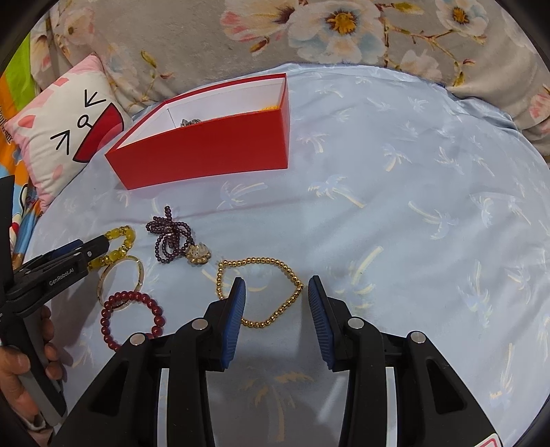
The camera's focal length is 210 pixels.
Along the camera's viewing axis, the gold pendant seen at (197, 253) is 15.5 centimeters out.
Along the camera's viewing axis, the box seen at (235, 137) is 18.4 centimeters out.
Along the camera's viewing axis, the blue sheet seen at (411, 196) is 16.8 centimeters out.
